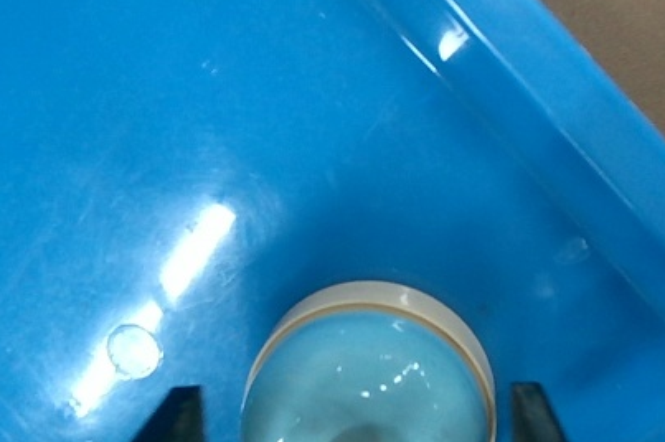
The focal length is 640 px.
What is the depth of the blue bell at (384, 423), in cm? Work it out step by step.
True size ~ 5.9 cm
Edge pixels: (241, 423), (494, 423)
Size in the image = 494 - 241 = 253 px
Distance from the camera = focal length * true size / size in the image = 640 * 5.9 / 253 = 14.9 cm
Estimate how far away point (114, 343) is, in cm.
17.7
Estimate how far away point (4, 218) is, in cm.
17.4
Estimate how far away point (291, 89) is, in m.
0.162
